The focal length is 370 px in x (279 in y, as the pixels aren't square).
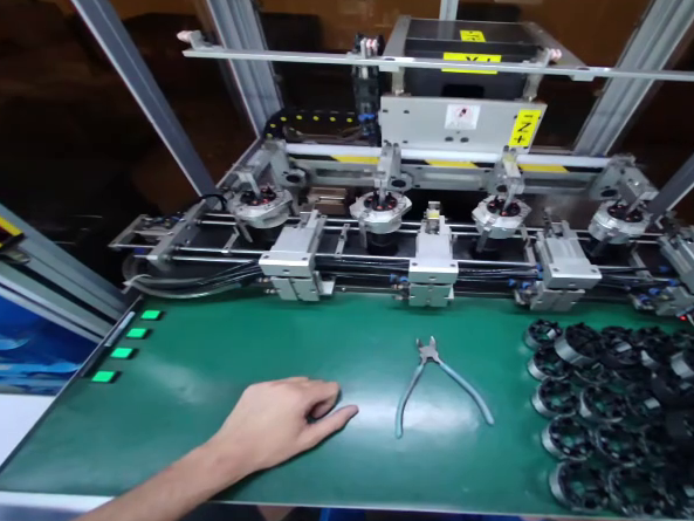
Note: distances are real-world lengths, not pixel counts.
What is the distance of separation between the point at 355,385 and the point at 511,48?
2.097 ft

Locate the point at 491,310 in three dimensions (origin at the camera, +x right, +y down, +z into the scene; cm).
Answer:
(22.8, 10.4, 56.3)

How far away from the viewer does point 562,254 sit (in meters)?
0.444

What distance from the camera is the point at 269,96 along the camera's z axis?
3.489ft

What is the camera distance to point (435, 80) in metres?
0.495

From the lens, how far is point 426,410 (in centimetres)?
48.3

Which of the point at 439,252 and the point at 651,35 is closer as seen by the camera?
the point at 439,252

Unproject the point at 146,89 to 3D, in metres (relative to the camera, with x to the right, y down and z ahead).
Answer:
(-0.352, -0.409, 0.682)

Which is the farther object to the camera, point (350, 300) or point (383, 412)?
point (350, 300)

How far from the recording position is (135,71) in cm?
64.9

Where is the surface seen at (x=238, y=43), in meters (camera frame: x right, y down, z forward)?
(-0.271, -0.733, 0.901)

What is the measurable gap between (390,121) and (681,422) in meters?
0.625

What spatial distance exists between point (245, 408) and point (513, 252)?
1.585 feet

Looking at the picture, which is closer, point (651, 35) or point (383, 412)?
point (383, 412)

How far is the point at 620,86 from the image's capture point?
0.817 metres

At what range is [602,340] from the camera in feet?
1.471

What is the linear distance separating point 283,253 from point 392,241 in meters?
0.227

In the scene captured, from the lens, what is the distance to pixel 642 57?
2.356 ft

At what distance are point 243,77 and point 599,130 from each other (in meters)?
1.066

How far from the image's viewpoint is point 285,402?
0.460m

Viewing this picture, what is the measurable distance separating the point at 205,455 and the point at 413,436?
21.9 cm
